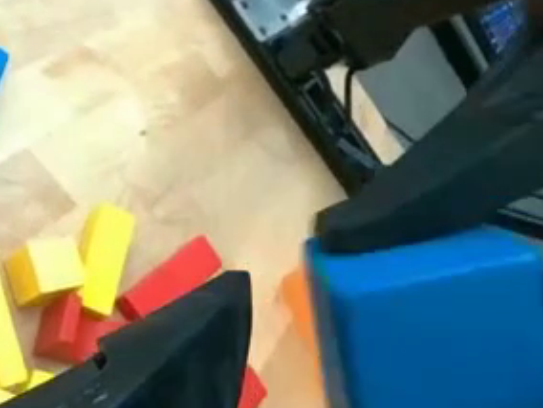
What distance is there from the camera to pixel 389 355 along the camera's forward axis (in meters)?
0.08

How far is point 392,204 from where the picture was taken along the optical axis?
0.09 m

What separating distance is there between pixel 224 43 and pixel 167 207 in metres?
0.21

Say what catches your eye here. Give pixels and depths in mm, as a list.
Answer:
- blue block (427, 393): 81 mm

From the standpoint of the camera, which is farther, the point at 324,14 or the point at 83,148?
the point at 324,14

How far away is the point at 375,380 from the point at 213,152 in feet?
1.60

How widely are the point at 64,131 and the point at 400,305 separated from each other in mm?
417

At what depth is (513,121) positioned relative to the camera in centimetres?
9.5

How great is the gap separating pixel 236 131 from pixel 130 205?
0.15 metres

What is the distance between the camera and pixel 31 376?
0.37 metres

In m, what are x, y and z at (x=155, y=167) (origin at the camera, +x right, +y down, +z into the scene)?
(-0.089, -0.029, 0.507)

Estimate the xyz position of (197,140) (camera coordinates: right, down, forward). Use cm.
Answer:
(-6.1, -5.5, 55.2)

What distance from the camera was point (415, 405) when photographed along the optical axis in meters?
0.08

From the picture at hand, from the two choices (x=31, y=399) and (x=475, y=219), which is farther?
(x=475, y=219)

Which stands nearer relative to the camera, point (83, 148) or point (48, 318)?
point (48, 318)

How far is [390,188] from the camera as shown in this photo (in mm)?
98

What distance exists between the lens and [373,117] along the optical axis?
0.78 metres

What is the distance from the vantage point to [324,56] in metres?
0.64
